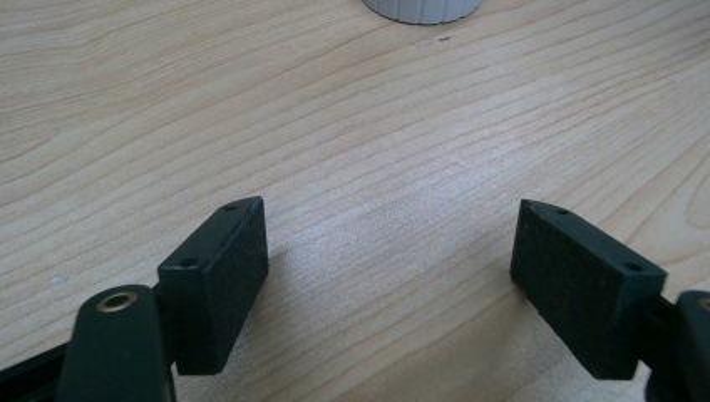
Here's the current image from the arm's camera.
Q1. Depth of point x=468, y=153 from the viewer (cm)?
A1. 12.6

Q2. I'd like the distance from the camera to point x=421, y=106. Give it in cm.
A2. 13.6

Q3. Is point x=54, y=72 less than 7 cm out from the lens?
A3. no

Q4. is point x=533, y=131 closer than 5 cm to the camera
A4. no

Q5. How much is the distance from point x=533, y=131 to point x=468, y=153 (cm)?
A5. 2.7

